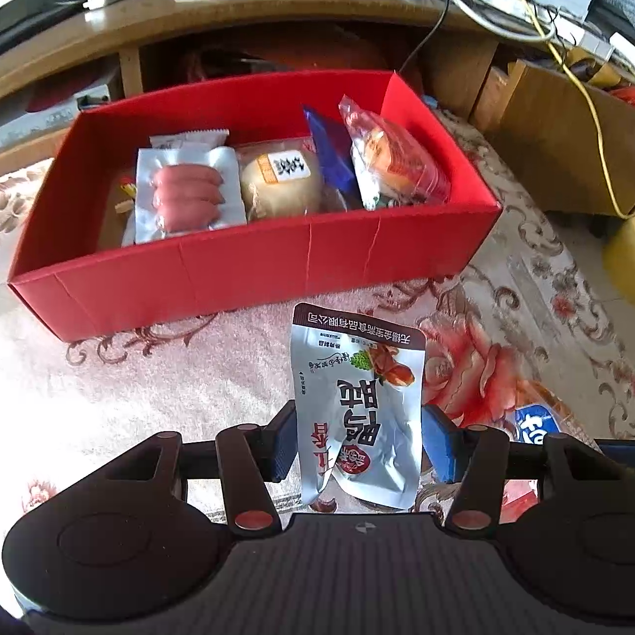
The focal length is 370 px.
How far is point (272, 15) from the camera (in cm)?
22.3
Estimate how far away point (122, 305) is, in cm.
17.0
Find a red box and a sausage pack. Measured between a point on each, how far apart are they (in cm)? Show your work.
Red box: at (84, 293), depth ≈ 15.0 cm
Sausage pack: at (356, 366), depth ≈ 15.9 cm
Gap in the image plane ≈ 14.5 cm
Depth gap = 15.9 - 15.0 = 0.9 cm
Straight-line distance = sqrt(gap in the image plane^2 + depth gap^2) = sqrt(14.5^2 + 0.9^2) = 14.5 cm
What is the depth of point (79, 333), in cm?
17.5
